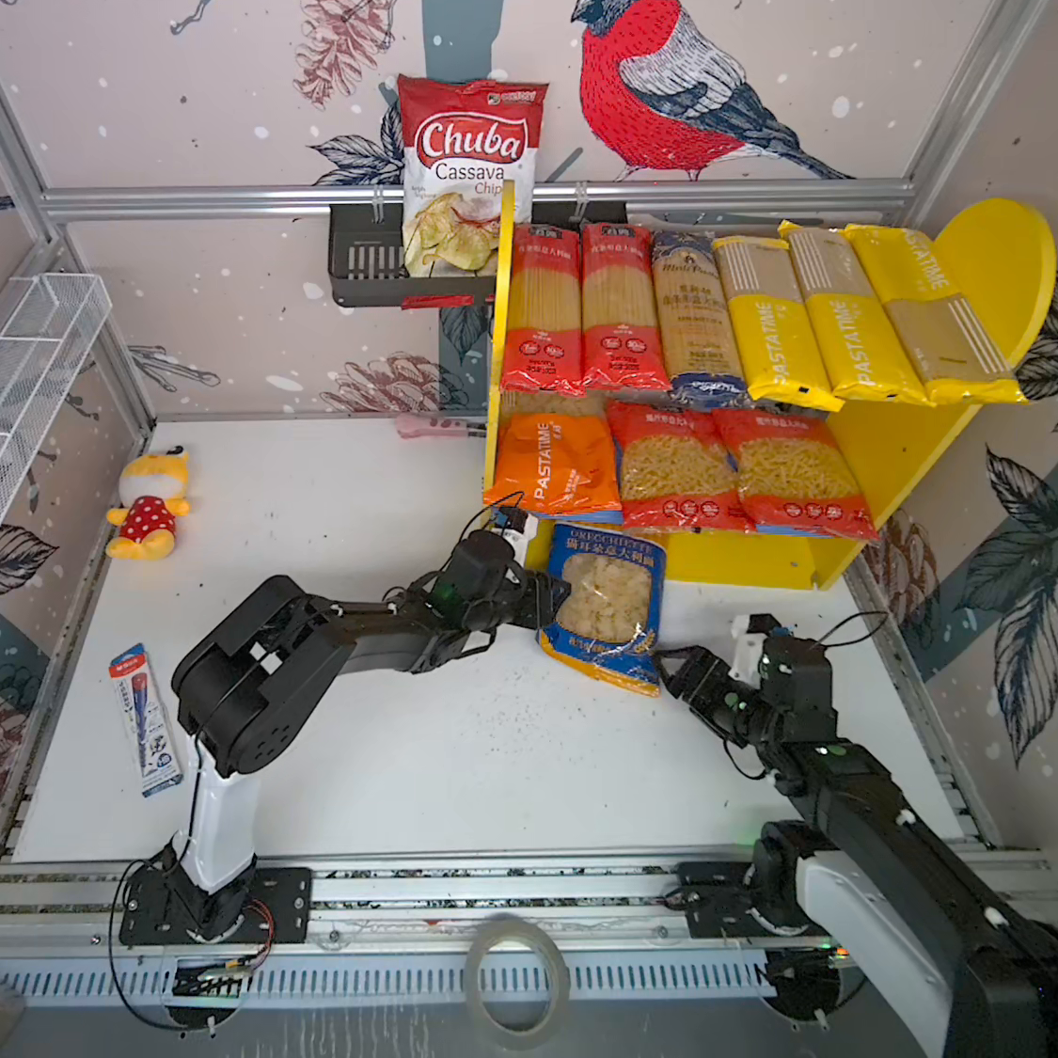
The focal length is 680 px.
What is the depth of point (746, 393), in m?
0.662
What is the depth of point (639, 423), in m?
0.953
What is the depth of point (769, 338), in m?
0.700
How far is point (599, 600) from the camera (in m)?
0.939
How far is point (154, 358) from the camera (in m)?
1.183
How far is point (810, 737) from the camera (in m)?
0.672
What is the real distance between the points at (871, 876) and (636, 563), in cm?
46.7
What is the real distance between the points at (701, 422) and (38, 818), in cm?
98.9
